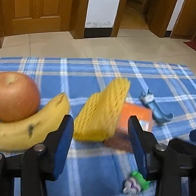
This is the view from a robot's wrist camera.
**Question:** Distance of the apple located at (12, 96) from the lens?
**Answer:** around 15 cm

**Question:** In three-dimensional space, how far apart are the point at (43, 113) and the apple located at (12, 96)?
**Answer:** around 4 cm

**Question:** Checking: how far is the point at (186, 34) from my camera right now?
**Answer:** around 219 cm

**Question:** Checking: how far is the point at (138, 10) from my camera right now?
**Answer:** around 292 cm

**Question:** Compute the depth of the point at (43, 113) in camera coordinates.
**Answer:** around 17 cm

